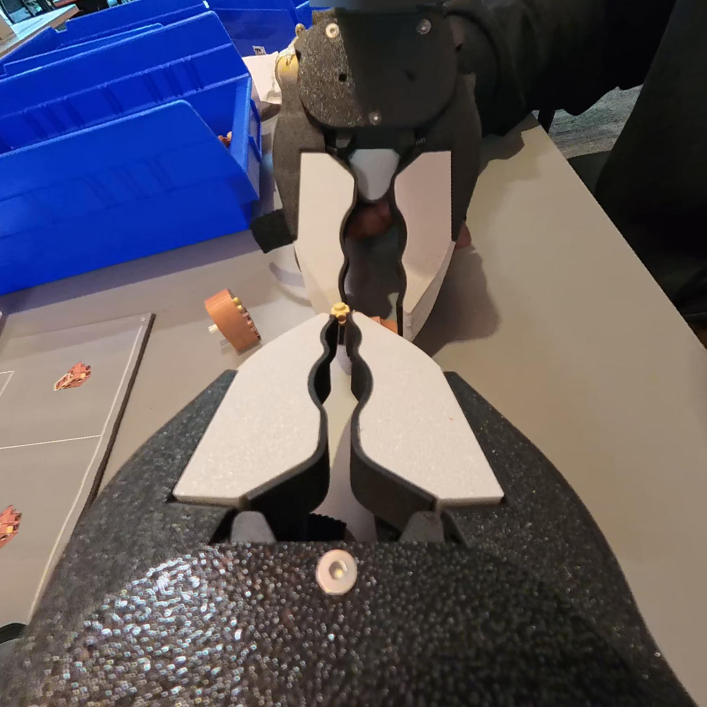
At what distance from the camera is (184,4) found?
0.541m

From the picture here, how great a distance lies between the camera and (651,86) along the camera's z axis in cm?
23.4

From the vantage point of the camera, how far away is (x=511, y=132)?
11.42 inches

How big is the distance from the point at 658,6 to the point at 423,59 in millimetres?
244

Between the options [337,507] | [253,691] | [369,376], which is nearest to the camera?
[253,691]

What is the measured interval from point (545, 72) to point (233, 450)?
35.5 cm

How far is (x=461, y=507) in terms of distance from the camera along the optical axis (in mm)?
64

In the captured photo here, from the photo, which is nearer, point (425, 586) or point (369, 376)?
point (425, 586)

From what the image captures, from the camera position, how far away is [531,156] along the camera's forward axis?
0.880 ft

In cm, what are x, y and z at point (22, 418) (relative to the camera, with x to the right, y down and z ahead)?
(-21.9, 4.3, 21.4)

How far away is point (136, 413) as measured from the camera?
0.674 ft

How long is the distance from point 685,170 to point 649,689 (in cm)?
29.2

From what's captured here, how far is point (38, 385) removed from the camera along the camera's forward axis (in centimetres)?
22.8

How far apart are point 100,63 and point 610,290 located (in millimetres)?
487

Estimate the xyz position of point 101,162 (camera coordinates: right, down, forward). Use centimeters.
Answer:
(-16.6, -12.6, 21.1)

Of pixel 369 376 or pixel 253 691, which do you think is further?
pixel 369 376

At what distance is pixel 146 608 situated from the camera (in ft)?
0.148

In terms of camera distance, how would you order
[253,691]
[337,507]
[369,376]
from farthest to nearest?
1. [337,507]
2. [369,376]
3. [253,691]

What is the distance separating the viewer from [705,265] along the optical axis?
8.39 inches

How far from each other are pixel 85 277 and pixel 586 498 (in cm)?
39.1

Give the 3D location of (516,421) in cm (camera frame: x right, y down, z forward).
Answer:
(7.8, 3.3, 16.5)

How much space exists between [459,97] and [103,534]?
198mm
